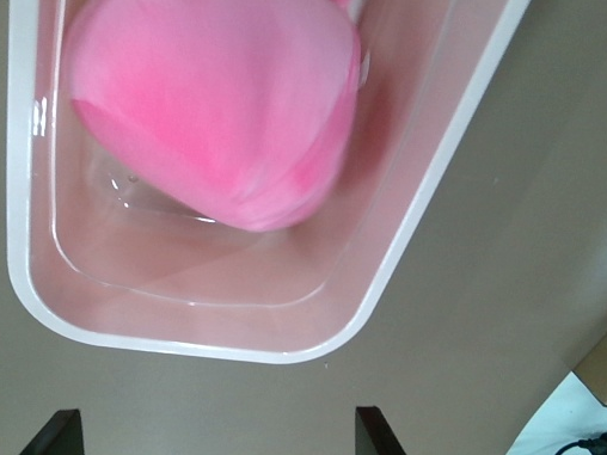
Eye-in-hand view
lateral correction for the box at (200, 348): left
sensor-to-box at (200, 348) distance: 0.314 m
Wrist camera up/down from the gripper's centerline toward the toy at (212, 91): up
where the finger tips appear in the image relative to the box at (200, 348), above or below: below
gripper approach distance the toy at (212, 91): 0.106 m
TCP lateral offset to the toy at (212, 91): left by 0.009 m
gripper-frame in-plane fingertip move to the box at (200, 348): left by 0.022 m, down by 0.025 m
